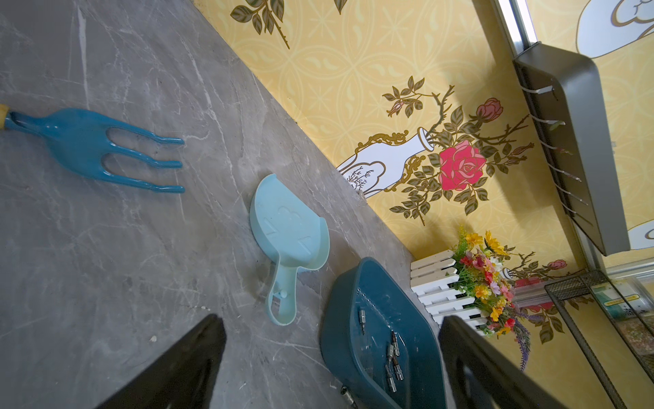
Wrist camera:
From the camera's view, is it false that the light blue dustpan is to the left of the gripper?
no
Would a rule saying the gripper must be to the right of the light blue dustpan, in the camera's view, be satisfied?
yes
